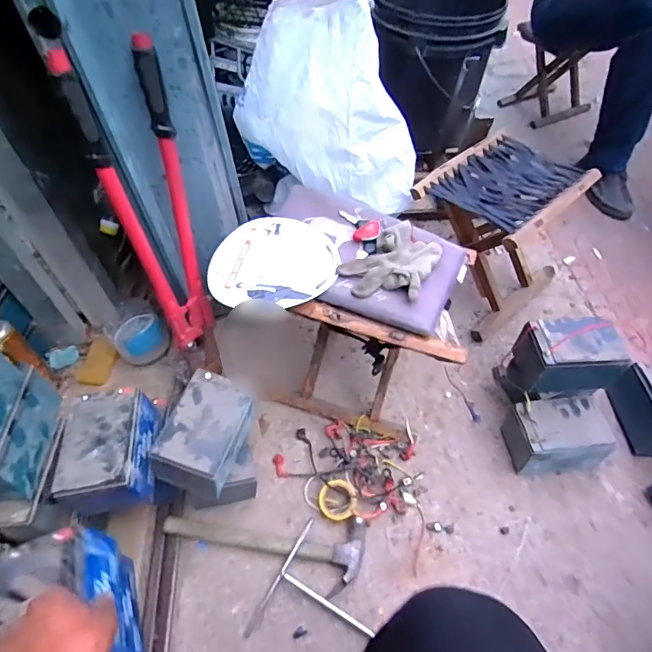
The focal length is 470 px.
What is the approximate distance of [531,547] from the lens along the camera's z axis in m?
0.790

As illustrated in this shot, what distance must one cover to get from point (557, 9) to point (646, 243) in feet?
2.494

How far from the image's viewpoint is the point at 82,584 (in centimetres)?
53.6

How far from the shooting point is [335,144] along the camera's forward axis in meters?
0.877

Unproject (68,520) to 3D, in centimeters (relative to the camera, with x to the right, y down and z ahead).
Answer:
(-37.2, 28.1, 67.2)

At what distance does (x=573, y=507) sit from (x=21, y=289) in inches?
42.83

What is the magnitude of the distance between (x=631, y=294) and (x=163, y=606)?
4.109 feet

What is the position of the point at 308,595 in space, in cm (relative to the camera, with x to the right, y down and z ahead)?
(-2.7, 41.3, 71.4)

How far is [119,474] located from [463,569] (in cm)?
56.3

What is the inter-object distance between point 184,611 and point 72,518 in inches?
8.40

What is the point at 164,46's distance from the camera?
24.56 inches

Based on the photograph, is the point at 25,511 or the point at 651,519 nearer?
the point at 25,511

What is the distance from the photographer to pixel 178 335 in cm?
80.0

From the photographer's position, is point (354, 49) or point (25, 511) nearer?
point (25, 511)

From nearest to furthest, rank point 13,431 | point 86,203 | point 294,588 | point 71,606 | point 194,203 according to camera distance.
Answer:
point 71,606
point 13,431
point 294,588
point 194,203
point 86,203

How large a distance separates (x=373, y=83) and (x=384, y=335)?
450 millimetres

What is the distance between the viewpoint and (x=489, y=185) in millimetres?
981

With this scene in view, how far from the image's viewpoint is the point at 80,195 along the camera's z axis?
2.984 feet

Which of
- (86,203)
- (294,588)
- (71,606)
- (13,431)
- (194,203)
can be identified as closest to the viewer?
(71,606)

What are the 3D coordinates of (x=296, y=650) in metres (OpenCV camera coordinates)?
(-0.043, 0.474, 0.681)

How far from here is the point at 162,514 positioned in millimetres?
775

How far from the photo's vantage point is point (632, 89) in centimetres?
122.8
